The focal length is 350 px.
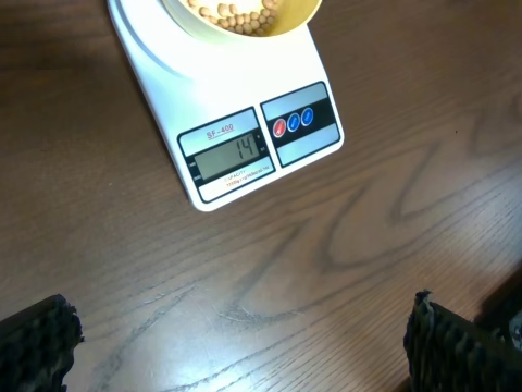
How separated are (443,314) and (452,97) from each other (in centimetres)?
38.9

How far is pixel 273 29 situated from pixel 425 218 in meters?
0.252

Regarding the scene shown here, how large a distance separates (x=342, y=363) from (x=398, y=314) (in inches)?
3.05

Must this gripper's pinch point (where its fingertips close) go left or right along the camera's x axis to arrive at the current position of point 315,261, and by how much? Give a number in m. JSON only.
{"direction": "right", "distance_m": 0.054}

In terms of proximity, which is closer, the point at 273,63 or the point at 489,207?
the point at 273,63

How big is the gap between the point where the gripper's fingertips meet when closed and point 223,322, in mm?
200

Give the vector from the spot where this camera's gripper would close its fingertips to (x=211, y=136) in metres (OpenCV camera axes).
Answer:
(-0.032, -0.078, 0.169)

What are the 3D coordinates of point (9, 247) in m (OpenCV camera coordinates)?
(-0.165, 0.034, 0.223)

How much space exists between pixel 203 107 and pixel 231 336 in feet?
0.591

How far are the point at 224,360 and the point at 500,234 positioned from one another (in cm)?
36.0

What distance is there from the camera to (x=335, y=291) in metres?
0.328

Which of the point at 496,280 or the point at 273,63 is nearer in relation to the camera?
the point at 273,63

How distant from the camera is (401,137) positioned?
372 mm

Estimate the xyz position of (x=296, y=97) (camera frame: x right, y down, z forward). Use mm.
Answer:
(29, -82, 296)

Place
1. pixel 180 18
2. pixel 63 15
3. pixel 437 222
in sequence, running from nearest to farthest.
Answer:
pixel 180 18 < pixel 63 15 < pixel 437 222

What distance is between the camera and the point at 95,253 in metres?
0.245

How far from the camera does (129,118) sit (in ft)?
0.850

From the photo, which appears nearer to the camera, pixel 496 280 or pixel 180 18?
pixel 180 18

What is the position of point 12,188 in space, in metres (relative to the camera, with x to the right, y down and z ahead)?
(-0.165, -0.005, 0.225)

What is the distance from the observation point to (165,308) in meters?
0.263

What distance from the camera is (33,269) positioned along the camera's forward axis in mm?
228

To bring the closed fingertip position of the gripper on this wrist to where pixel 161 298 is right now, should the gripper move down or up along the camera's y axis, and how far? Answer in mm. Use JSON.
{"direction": "down", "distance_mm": 43}

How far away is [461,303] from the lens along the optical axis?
398mm

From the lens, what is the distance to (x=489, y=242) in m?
0.423

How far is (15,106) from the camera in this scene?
0.749ft

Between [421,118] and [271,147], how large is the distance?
0.196m

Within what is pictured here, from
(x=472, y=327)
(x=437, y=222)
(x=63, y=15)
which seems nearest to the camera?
(x=472, y=327)
